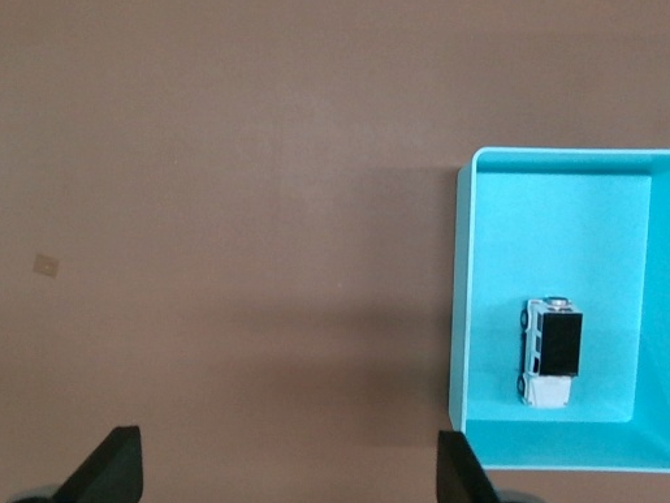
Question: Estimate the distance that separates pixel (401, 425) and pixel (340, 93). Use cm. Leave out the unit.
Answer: 40.1

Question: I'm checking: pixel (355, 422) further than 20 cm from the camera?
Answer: Yep.

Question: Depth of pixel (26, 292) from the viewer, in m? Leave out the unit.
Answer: 0.602

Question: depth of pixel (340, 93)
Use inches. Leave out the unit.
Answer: 22.9

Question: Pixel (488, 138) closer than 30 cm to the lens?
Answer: Nope.

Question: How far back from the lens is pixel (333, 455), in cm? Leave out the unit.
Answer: 61.2

